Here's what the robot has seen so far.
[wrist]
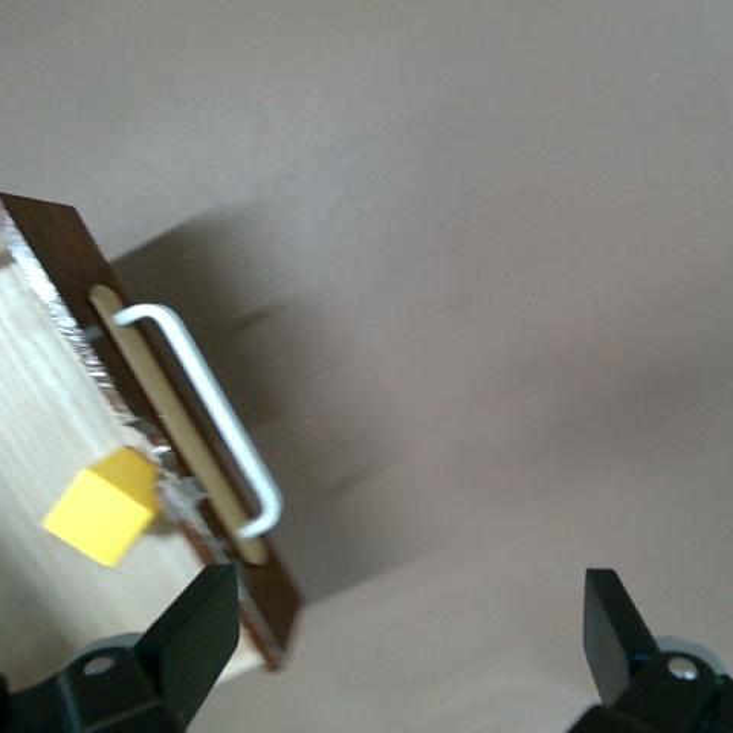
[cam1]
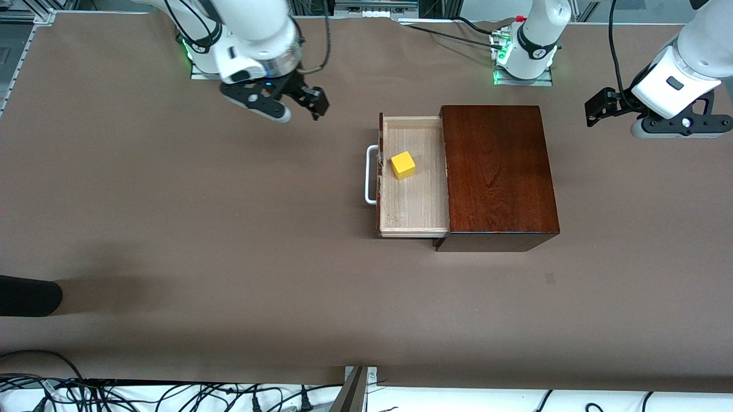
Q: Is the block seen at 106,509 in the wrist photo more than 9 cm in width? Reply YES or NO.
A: NO
